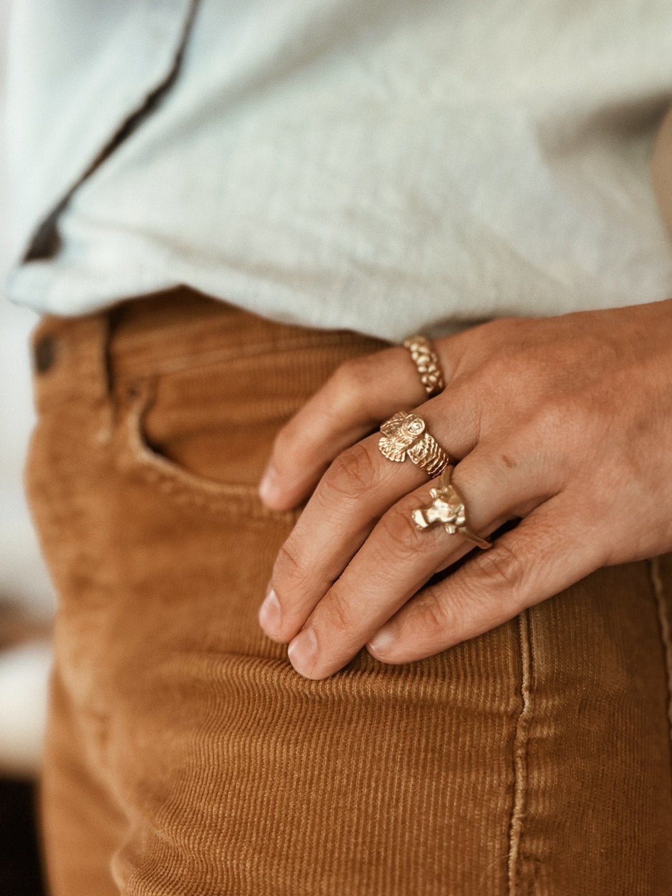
In this image, the depth of the ring on index finger at pixel x=425, y=364 is roughly 0.287 m.
From the ring on middle finger at pixel x=412, y=443 to the ring on index finger at pixel x=425, y=364 it is 0.030 m.
